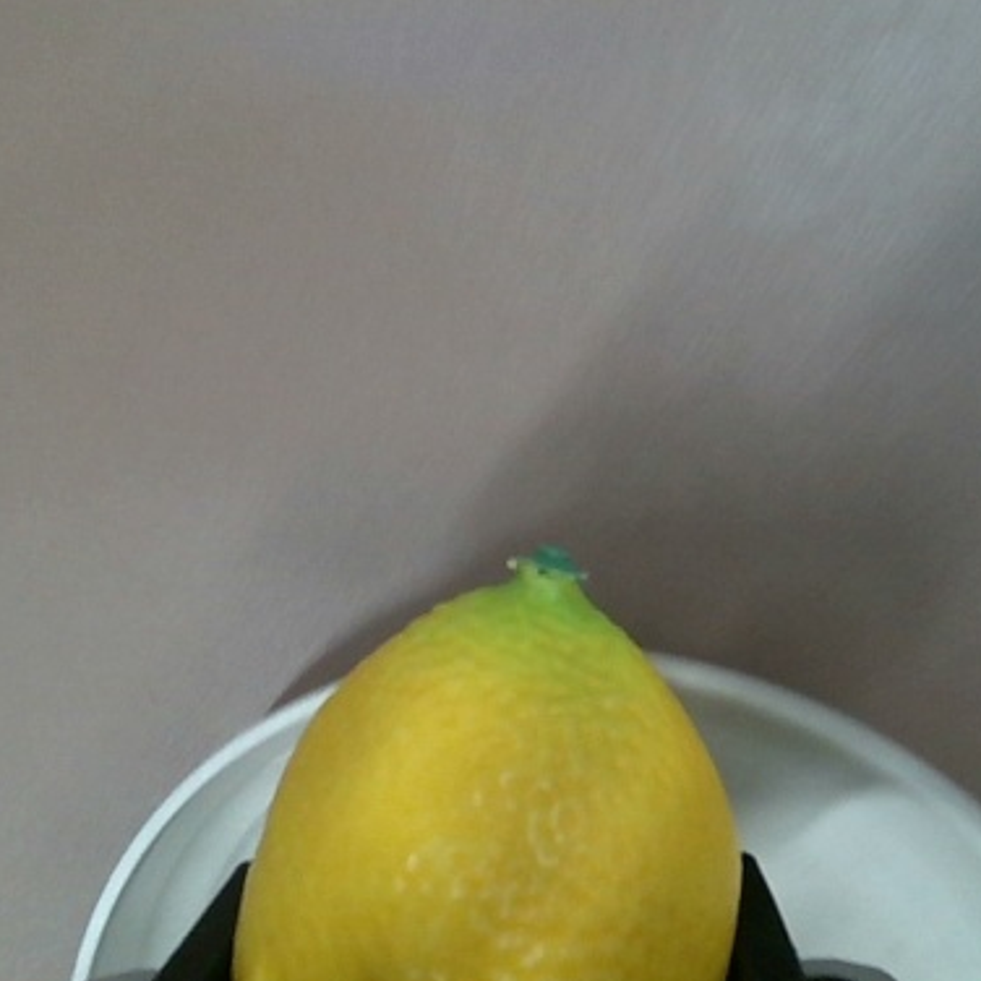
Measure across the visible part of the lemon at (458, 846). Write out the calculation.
Physical size ≈ 5.7 cm
Opposite edges: (259, 846), (737, 846)
Size in pixels = 737 - 259 = 478 px
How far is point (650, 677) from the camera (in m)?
0.129
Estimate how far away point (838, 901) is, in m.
0.181
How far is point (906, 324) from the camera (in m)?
0.173
